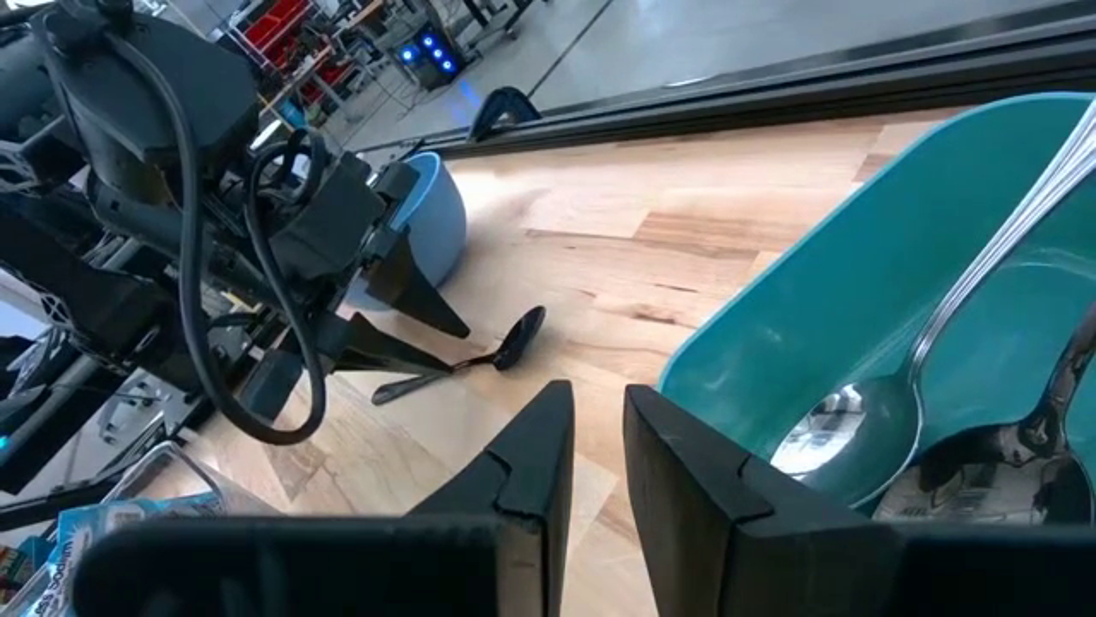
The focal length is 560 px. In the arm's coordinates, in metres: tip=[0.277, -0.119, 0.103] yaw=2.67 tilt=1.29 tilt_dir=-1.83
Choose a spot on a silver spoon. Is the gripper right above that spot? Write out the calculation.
Silver spoon: at (855, 429)
Going straight down, the gripper lands at: (801, 604)
Offset right in the picture ≈ 0.037 m
Offset up in the picture ≈ 0.035 m
Picture right, in the arm's axes = (cos(yaw), sin(yaw)) = (cos(2.67), sin(2.67)) = (-0.891, 0.454)
Picture up, in the arm's axes = (-sin(yaw), cos(yaw)) = (-0.454, -0.891)
Move = offset right × picture right + offset up × picture up = 0.037 × (-0.891, 0.454) + 0.035 × (-0.454, -0.891) = (-0.049, -0.014) m
Target = tip + move = (0.277, -0.119) + (-0.049, -0.014) = (0.228, -0.133) m
Length of the move = √((-0.049)² + (-0.014)²) = 0.051 m
Lined up (within 0.02 m)? 0.051 ≥ 0.02, so no
